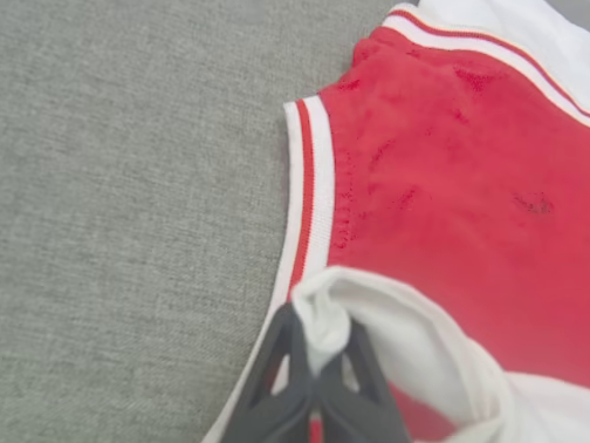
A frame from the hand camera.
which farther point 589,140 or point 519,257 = point 589,140
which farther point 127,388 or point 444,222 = point 444,222
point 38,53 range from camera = 20cm
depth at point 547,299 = 20cm
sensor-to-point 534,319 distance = 20cm
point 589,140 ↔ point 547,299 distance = 9cm
